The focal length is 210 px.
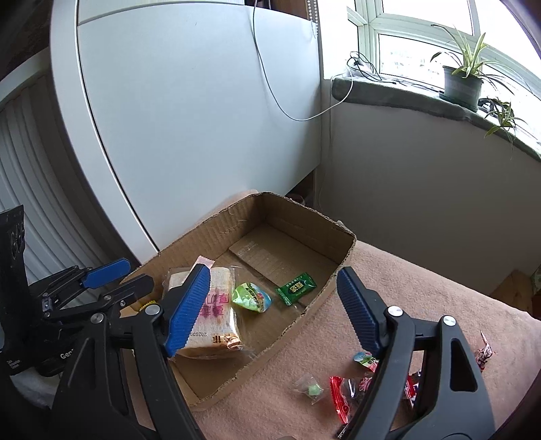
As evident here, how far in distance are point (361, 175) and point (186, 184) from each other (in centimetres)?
57.6

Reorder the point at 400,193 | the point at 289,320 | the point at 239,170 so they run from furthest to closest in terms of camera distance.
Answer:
the point at 400,193 > the point at 239,170 > the point at 289,320

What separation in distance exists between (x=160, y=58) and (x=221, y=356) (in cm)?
38.1

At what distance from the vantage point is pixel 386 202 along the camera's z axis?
0.656m

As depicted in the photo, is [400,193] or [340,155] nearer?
[400,193]

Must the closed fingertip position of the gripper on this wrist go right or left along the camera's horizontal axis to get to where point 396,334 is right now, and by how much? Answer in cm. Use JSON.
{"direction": "right", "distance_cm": 4.4}

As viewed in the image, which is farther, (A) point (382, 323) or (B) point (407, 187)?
(B) point (407, 187)

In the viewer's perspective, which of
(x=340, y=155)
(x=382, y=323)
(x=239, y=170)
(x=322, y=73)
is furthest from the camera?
(x=340, y=155)

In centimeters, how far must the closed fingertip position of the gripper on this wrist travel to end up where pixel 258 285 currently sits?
13.6

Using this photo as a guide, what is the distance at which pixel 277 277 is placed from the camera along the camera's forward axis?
25.8 cm

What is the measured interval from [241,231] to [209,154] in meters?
0.156

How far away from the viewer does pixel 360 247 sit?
0.936ft

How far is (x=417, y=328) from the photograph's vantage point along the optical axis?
6.0 cm

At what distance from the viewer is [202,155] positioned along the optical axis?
345mm

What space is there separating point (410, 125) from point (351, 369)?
60.6 centimetres

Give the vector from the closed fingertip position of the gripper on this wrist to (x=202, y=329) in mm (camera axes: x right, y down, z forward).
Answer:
(-70, 78, 46)

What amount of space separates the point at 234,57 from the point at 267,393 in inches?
19.59

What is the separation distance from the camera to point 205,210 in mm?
397

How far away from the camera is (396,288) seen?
22.6 cm

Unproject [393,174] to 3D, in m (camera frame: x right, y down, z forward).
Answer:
(0.396, -0.127, 0.588)

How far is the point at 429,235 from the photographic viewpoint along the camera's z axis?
0.590 meters

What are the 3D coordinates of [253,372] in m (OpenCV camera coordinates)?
(-0.018, 0.159, 0.163)

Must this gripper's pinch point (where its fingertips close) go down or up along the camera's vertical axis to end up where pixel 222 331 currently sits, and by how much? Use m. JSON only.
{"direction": "down", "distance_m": 0.076}

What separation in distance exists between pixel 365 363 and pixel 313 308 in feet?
0.277

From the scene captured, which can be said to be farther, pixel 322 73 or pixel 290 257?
pixel 322 73

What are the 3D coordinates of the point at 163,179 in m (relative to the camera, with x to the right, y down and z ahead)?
(-0.172, -0.054, 0.298)

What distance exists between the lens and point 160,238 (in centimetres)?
32.7
